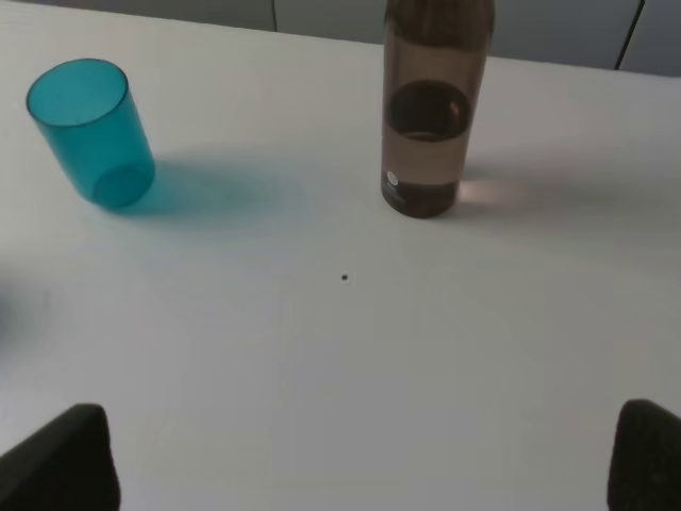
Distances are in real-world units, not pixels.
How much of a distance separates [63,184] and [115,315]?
13.5 cm

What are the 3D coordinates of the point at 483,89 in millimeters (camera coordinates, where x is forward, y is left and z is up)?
(581, -126, 149)

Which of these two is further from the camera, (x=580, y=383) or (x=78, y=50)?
(x=78, y=50)

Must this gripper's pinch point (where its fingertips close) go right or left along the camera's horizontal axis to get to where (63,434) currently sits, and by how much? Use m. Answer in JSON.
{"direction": "left", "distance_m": 0.048}

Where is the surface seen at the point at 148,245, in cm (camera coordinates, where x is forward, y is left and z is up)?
(48.9, 14.6, 0.9)

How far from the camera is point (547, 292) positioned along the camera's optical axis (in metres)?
0.462

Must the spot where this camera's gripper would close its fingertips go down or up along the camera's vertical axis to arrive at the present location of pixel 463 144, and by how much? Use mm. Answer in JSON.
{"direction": "up", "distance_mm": 107}

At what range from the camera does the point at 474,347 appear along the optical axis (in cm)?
43.8

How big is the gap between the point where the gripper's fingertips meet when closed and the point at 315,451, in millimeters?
295

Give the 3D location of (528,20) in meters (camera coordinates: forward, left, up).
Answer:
(0.723, -0.205, 0.261)

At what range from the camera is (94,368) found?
1.427 ft

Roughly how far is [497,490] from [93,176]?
349 mm

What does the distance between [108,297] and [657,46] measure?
618mm

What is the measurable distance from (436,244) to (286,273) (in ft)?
0.374

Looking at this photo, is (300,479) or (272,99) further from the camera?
(272,99)

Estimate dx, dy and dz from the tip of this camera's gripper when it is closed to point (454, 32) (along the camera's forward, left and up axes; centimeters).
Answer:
(23.8, -5.9, 15.3)

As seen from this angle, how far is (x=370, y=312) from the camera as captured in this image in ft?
1.489

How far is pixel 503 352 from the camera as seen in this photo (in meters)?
0.435

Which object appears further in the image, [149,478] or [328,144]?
[328,144]

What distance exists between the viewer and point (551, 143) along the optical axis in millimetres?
543

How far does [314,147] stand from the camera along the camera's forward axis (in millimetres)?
545

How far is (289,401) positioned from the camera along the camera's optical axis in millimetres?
418

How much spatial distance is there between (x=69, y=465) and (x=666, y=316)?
435mm

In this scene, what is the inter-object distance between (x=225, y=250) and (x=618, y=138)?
33.7 centimetres

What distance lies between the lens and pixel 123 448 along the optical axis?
1.329 feet
